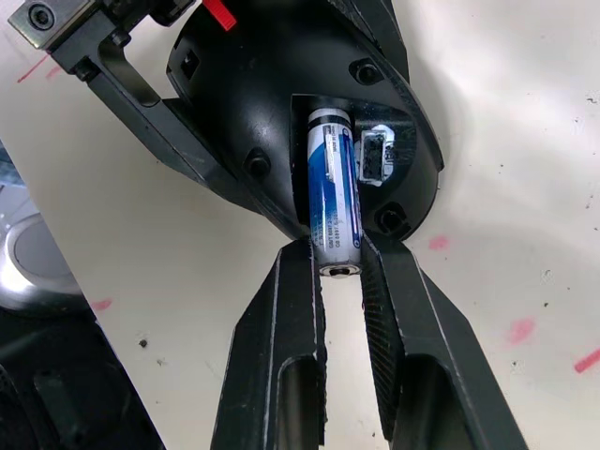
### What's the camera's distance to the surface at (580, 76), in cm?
about 12.1 cm

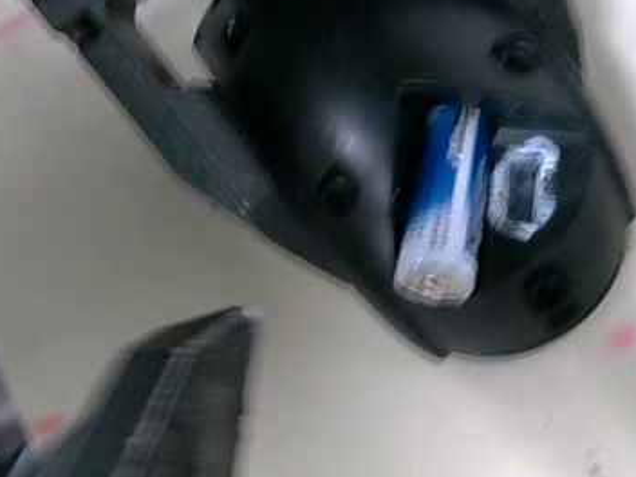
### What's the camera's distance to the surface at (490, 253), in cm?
about 12.9 cm

